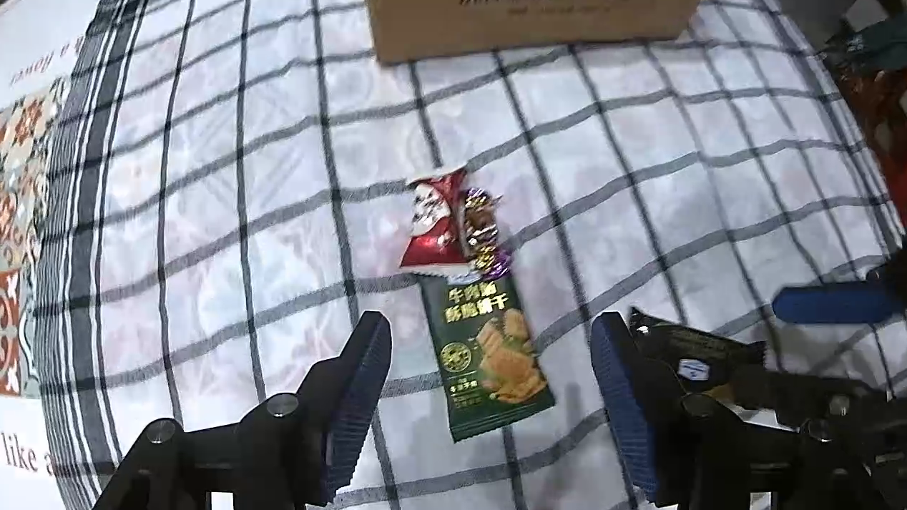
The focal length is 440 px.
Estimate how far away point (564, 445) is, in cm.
19.7
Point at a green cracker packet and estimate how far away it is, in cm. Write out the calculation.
Pixel: (493, 380)
Edge pixels: (437, 360), (528, 329)
Size in pixels = √((528 - 437)² + (360 - 329)²) = 96 px
True size ≈ 4.6 cm
Distance from the camera = focal length · true size / size in pixels = 440 · 4.6 / 96 = 21.1 cm
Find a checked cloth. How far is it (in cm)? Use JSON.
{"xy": [235, 147], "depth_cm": 24.1}
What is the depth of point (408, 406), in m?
0.197
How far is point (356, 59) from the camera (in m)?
0.275
